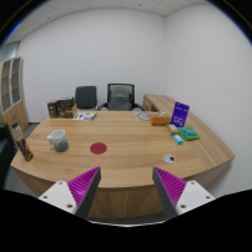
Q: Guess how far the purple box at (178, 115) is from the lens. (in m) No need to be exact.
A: Approximately 0.80 m.
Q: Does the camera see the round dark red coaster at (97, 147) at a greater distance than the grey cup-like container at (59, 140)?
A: Yes.
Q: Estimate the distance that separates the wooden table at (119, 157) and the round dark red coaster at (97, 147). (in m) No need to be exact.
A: Approximately 0.13 m.
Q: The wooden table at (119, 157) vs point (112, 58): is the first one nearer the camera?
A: Yes.
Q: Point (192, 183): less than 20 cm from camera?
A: Yes.
